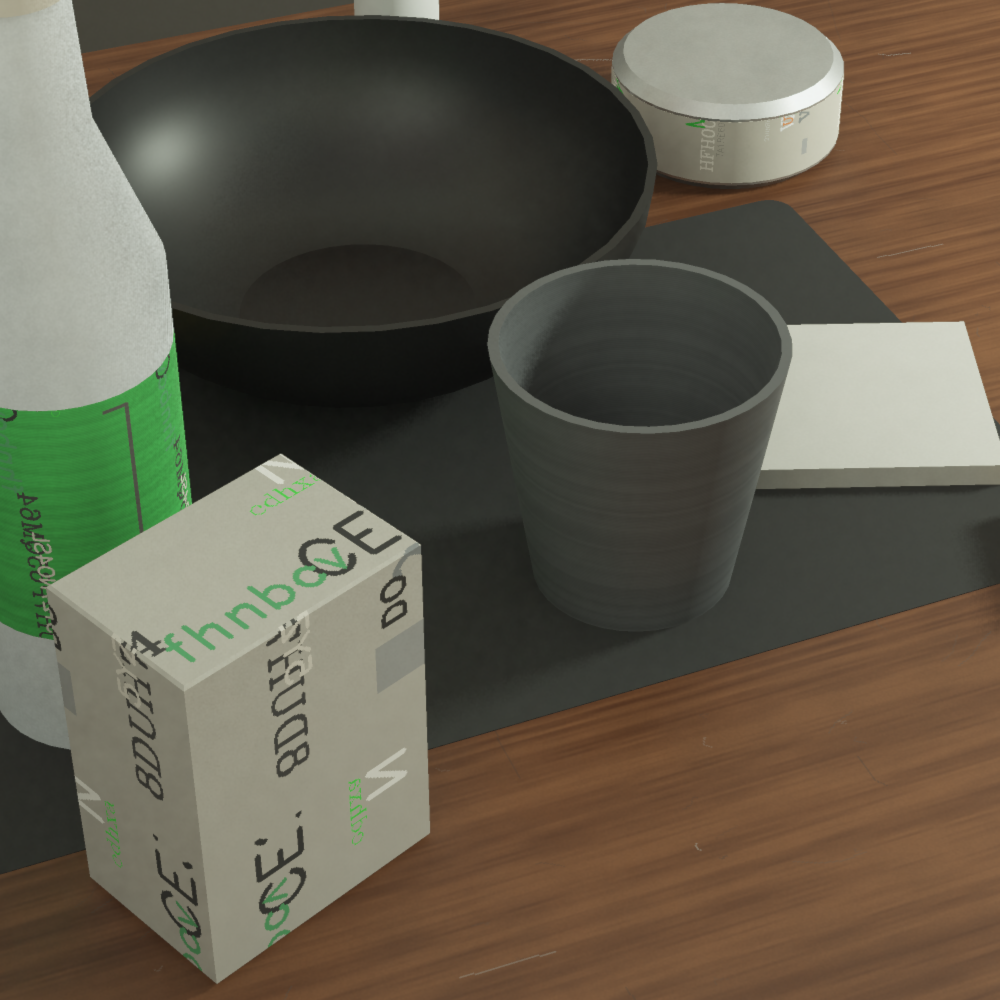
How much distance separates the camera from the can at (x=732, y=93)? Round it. around 90 cm
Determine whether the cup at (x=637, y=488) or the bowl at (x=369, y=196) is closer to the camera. the cup
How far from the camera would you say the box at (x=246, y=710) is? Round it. around 58 cm
